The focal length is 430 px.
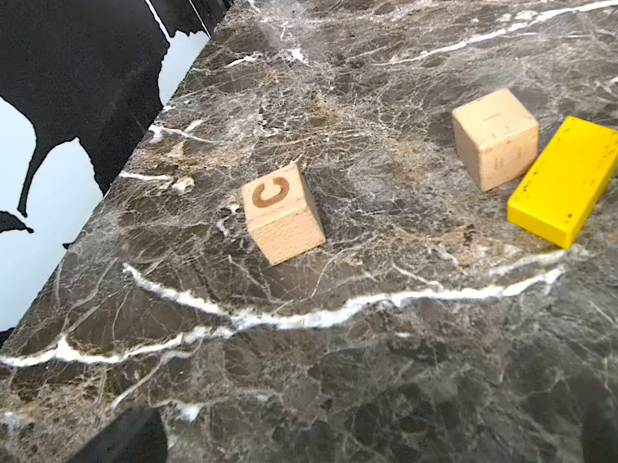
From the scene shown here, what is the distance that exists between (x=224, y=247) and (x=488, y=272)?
0.138 metres

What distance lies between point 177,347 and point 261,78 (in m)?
0.195

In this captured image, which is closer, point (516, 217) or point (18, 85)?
point (516, 217)

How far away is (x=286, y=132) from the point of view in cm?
28.2

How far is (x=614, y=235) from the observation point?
0.167 metres

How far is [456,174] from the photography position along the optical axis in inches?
8.40

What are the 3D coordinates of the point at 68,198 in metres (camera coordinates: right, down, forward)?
(-0.174, -0.026, 0.349)

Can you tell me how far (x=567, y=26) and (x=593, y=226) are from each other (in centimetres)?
14.6

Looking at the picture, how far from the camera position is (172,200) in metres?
0.283

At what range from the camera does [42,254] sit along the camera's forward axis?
1.098 ft

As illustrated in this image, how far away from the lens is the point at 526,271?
173 mm

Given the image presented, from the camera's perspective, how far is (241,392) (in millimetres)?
196

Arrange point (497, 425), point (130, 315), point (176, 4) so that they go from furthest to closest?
point (176, 4)
point (130, 315)
point (497, 425)

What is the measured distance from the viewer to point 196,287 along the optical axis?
237 mm

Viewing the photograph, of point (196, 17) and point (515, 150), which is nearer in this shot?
point (515, 150)

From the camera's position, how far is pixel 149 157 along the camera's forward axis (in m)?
0.320

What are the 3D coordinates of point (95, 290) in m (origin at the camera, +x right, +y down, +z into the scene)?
(-0.114, 0.028, 0.263)

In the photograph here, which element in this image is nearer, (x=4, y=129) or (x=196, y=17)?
(x=4, y=129)

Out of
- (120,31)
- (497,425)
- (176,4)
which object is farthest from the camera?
(176,4)

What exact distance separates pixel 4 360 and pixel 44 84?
17.8 centimetres

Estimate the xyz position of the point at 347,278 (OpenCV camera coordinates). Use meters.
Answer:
(0.019, 0.019, 0.206)

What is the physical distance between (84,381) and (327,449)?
0.127m

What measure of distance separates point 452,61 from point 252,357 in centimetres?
20.4
